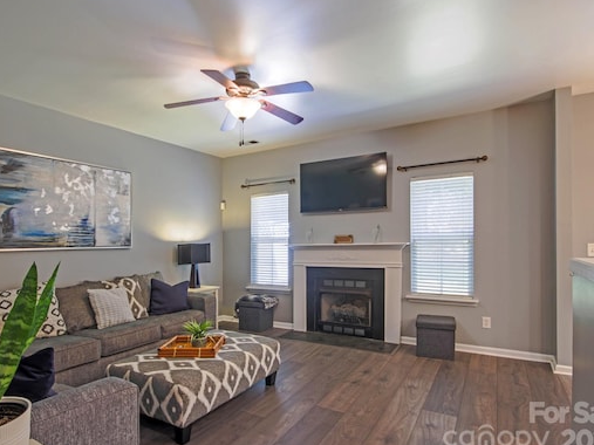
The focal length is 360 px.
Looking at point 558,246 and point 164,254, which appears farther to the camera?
point 164,254

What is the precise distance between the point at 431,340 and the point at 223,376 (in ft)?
7.77

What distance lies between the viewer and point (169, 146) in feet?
16.1

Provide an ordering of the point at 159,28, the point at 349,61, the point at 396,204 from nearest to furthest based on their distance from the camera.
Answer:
1. the point at 159,28
2. the point at 349,61
3. the point at 396,204

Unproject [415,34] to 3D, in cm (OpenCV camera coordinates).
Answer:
(77, -123, 244)

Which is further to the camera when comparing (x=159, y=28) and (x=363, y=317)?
(x=363, y=317)

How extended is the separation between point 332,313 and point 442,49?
3.33 meters

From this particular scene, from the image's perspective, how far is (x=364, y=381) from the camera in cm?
320

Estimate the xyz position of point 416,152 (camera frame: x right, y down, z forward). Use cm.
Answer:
(140, -82, 439)

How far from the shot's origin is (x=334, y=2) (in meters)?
2.08

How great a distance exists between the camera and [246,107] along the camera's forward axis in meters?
2.76

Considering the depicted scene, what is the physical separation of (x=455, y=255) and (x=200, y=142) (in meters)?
3.48

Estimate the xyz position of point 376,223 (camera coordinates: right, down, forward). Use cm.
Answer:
(99, 1, 464)

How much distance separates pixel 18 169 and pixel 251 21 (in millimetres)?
2686

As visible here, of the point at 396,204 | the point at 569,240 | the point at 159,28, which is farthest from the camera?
the point at 396,204

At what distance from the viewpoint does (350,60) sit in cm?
275

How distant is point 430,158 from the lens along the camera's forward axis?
14.1 feet

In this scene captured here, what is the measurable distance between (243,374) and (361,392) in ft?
3.35

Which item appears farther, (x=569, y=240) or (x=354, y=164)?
(x=354, y=164)

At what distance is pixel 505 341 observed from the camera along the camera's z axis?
3.92 metres

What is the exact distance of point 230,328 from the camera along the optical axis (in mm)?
5154

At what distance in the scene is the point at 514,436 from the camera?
7.72ft

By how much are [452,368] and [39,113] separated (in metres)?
4.72
